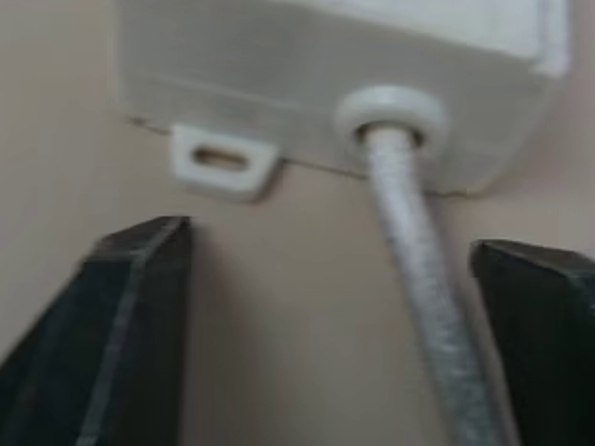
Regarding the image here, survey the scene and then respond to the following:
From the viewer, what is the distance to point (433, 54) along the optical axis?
0.094 metres

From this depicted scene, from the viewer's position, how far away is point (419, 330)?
0.336ft

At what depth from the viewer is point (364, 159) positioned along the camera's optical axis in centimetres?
11.1

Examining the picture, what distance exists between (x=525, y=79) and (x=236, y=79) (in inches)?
1.49

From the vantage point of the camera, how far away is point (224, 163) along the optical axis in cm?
11.5

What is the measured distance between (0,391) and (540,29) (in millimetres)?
75

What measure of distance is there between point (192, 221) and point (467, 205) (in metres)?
0.044

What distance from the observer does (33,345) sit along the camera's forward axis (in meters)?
0.069

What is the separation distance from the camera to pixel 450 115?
0.104 metres

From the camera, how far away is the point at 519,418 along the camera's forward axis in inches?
3.61

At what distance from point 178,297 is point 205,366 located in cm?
1.1

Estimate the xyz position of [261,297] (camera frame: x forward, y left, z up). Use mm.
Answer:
(109, 5, -11)

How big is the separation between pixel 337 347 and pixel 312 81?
3.7cm

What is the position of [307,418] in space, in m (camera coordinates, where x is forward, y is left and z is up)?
(0.101, -0.001, -0.026)

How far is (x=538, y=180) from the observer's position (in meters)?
0.126

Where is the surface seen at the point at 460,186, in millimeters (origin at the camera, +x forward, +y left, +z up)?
(117, -25, 6)

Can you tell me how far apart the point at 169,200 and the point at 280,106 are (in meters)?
0.022

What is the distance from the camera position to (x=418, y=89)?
10.0 centimetres
